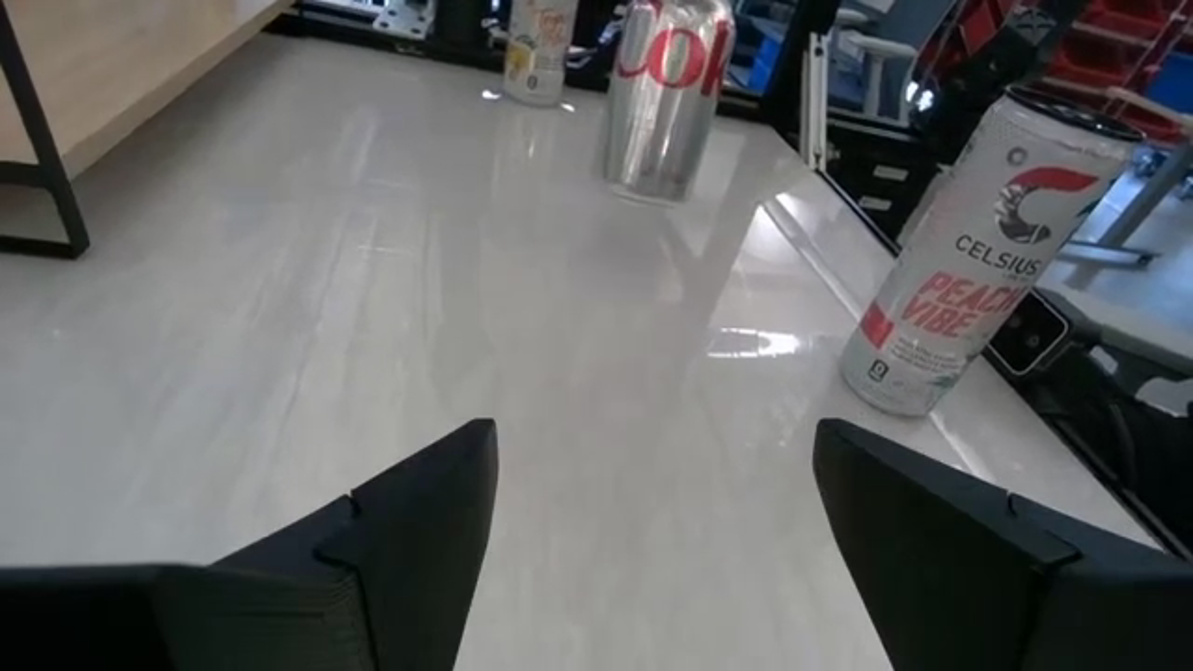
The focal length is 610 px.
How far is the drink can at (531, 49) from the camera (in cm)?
53.9
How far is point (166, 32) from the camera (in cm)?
37.2
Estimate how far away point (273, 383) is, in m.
0.243
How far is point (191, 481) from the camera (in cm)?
20.1
